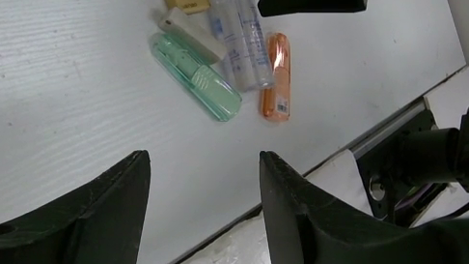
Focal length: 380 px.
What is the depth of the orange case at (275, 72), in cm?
37.1
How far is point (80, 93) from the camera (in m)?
0.247
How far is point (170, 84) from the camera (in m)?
0.289
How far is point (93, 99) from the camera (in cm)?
25.1
